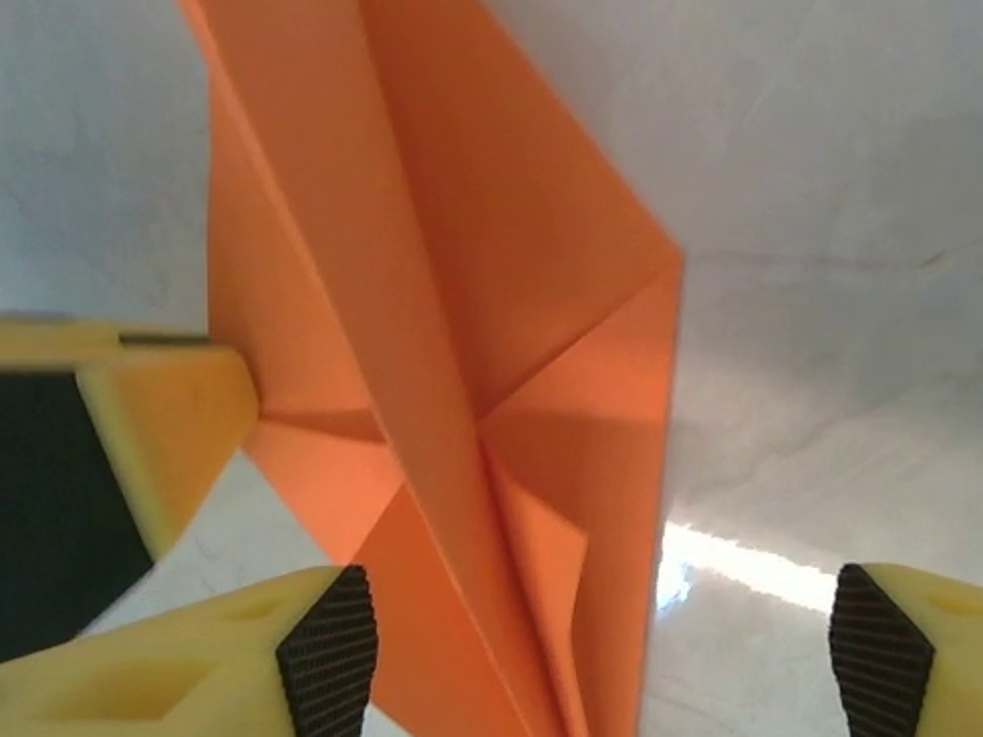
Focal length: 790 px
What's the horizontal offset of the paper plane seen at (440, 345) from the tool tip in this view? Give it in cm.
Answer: 3.0 cm to the left
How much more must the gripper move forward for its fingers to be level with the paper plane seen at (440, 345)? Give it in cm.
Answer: about 6.4 cm
